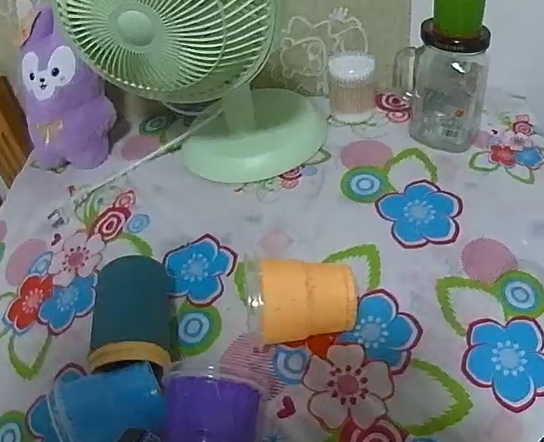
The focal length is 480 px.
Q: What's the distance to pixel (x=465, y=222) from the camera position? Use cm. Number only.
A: 43
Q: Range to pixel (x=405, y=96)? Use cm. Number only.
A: 59
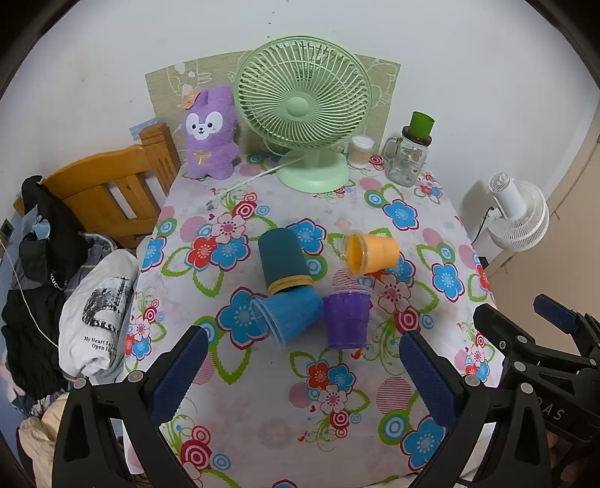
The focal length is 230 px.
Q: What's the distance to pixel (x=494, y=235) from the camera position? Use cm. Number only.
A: 60
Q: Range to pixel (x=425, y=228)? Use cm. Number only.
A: 44
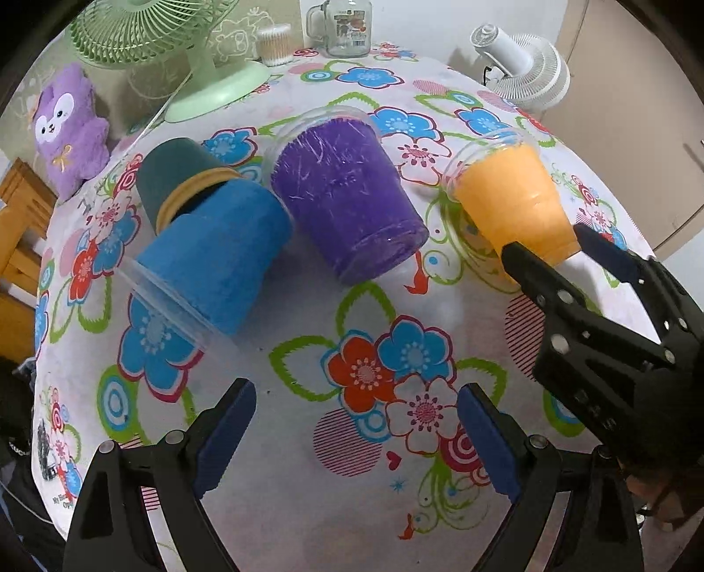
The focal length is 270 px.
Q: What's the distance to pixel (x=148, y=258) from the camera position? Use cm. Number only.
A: 9
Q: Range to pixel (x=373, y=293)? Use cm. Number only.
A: 15
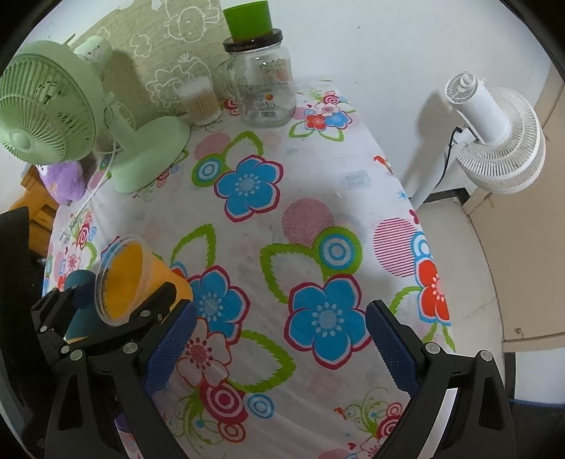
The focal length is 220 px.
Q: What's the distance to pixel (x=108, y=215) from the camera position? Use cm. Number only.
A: 28
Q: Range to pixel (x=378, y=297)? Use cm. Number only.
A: 18
